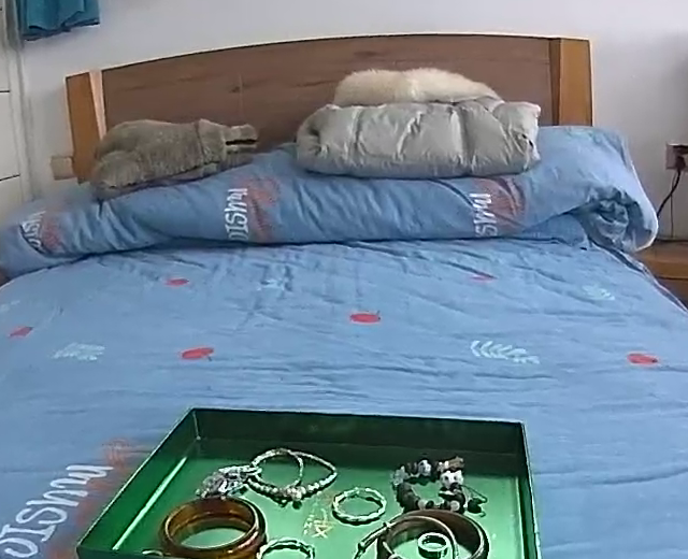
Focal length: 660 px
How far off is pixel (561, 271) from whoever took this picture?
Pixel (561, 271) sits about 1.239 metres away.
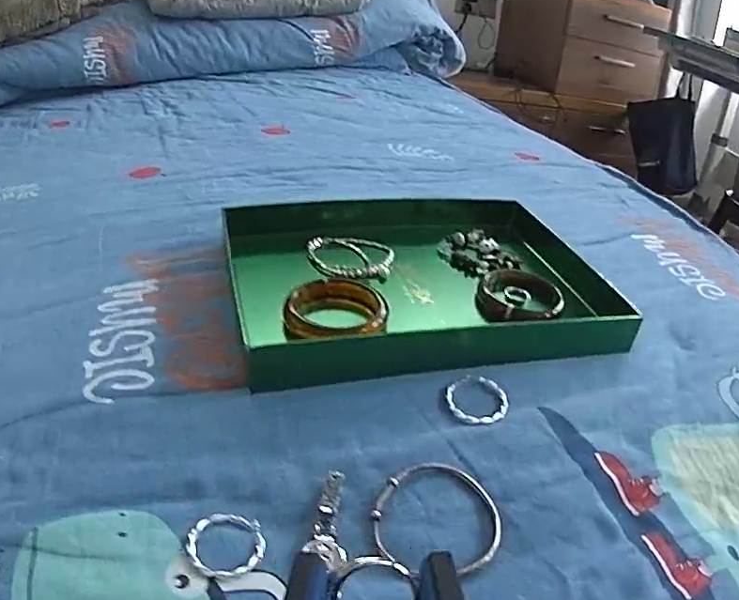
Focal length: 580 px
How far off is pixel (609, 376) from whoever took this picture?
Pixel (609, 376) sits about 0.396 metres away.
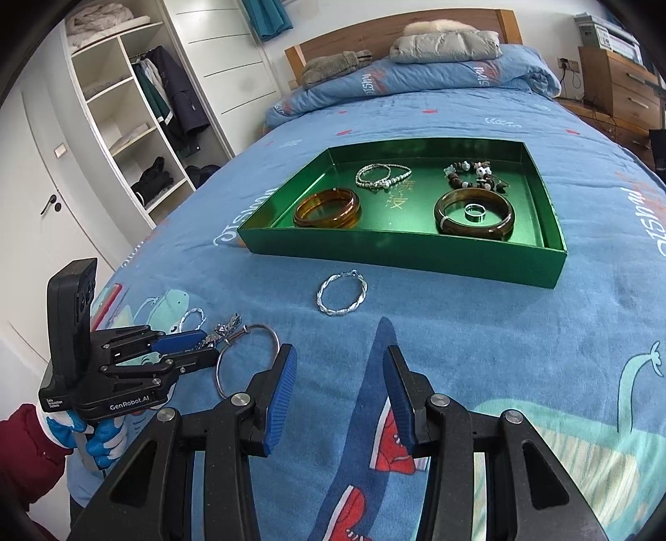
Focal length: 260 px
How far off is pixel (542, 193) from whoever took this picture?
Pixel (542, 193) sits about 0.163 metres away.
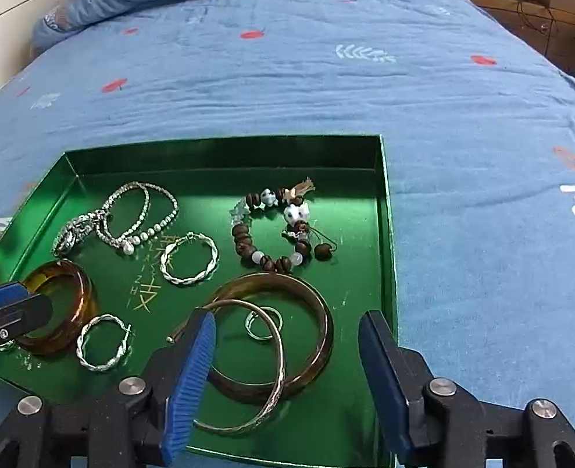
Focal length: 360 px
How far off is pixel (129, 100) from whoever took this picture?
Pixel (129, 100) sits about 0.434 metres away.
